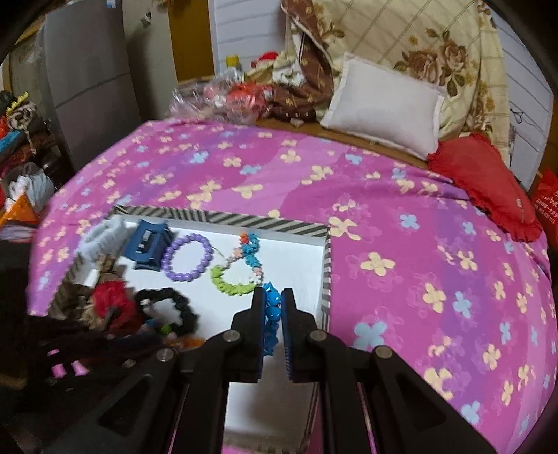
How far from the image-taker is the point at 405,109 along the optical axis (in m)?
0.496

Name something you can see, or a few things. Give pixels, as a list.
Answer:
- blue beaded bracelet [272,314]

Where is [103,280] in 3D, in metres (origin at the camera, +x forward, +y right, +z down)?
(0.197, -0.201, 0.050)

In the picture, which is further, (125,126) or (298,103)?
(125,126)

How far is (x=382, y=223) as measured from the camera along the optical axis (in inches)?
11.05

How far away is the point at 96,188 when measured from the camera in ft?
1.354

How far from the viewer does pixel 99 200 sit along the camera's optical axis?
36.9 cm

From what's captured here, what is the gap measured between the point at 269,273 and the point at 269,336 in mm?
118

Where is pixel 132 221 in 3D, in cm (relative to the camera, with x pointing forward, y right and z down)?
(29.7, -22.3, -2.8)

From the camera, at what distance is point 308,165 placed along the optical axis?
0.383 meters

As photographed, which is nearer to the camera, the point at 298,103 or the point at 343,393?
the point at 343,393

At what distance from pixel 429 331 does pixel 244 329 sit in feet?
0.702

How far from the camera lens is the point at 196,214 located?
0.261 meters

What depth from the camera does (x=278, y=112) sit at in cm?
67.6

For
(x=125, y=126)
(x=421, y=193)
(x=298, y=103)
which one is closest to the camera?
(x=421, y=193)

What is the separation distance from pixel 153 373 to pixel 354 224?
0.286 metres

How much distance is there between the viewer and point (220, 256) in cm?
25.1

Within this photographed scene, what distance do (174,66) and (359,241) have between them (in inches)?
61.39
